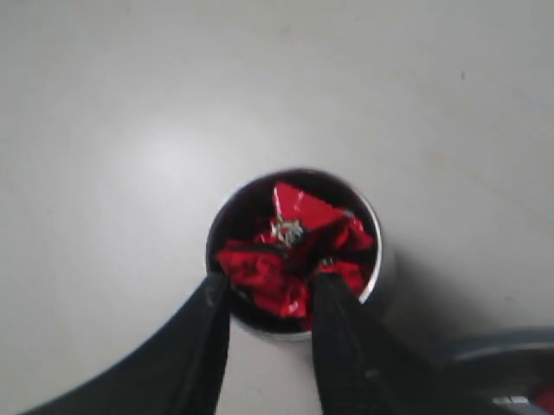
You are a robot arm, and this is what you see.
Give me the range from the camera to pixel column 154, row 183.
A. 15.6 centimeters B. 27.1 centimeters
B

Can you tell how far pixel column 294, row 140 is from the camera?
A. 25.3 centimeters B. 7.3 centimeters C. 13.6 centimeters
A

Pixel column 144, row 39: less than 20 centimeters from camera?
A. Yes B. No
B

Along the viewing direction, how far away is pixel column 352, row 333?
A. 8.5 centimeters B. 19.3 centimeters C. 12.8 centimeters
A

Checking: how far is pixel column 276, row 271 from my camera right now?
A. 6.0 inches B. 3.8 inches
A

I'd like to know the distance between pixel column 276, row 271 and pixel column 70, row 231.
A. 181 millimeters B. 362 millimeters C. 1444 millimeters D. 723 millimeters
A

